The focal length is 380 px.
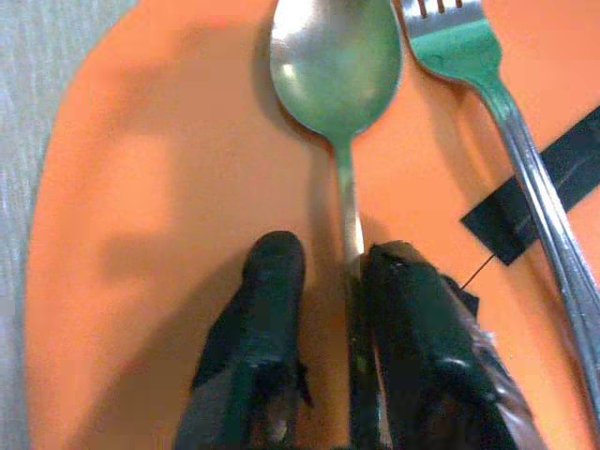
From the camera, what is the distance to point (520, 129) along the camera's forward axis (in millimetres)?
106

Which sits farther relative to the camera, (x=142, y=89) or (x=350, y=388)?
(x=142, y=89)

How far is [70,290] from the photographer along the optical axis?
4.01 inches

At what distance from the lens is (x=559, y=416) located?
0.315ft

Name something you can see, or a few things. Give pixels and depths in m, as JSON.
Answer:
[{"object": "spoon handle", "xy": [350, 212], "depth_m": 0.105}]

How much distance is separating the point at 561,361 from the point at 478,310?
0.02m

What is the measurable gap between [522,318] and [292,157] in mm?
78

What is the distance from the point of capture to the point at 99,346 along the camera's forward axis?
0.10 metres

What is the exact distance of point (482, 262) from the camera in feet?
0.35

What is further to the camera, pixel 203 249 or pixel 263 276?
pixel 203 249

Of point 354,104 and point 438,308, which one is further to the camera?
point 354,104

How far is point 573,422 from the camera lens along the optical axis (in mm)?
95

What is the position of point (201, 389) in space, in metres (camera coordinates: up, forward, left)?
(-0.026, 0.061, 0.016)

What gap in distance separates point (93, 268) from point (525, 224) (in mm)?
122

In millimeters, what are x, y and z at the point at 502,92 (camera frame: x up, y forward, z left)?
(39, 110, -59)

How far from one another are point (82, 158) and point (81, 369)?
0.189 ft

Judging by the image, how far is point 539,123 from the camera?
0.12m

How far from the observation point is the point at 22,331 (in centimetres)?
10.3
